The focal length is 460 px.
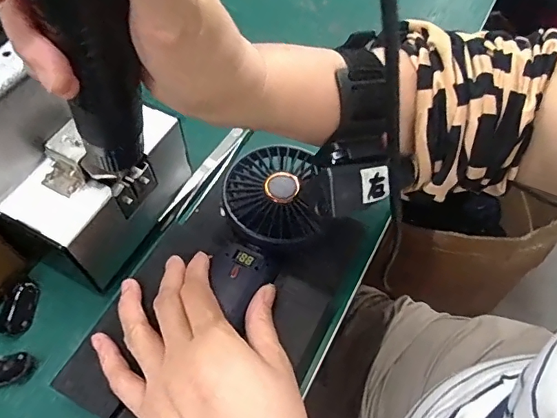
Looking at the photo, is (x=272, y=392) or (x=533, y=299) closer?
(x=272, y=392)

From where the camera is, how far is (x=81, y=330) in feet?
1.166

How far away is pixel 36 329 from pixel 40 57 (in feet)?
0.785

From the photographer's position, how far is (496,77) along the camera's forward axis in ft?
0.905

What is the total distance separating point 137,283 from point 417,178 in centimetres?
20.6

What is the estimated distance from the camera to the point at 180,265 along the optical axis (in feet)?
1.071

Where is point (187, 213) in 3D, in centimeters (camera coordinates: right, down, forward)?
(-7.7, 0.4, 40.0)

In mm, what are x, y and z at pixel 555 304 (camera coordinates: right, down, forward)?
(739, 255, 1185)

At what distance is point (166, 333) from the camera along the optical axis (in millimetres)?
279

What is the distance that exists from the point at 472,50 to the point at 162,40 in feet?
0.622

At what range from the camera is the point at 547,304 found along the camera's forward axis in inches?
46.91

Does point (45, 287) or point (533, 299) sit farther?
point (533, 299)

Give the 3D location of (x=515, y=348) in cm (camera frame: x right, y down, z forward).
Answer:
(26.5, 15.6, 49.9)

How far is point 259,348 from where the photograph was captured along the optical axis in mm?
285

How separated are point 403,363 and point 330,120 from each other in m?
0.379

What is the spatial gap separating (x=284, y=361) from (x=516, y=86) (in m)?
0.222

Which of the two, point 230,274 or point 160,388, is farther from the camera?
point 230,274

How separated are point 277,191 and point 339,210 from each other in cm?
9.0

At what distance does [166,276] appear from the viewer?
314 mm

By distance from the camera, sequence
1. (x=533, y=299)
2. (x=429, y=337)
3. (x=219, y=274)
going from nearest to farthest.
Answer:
(x=219, y=274) < (x=429, y=337) < (x=533, y=299)

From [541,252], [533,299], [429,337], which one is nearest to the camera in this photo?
[429,337]

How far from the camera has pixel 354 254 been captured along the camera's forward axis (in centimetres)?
34.5

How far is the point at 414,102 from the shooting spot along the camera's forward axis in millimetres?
274
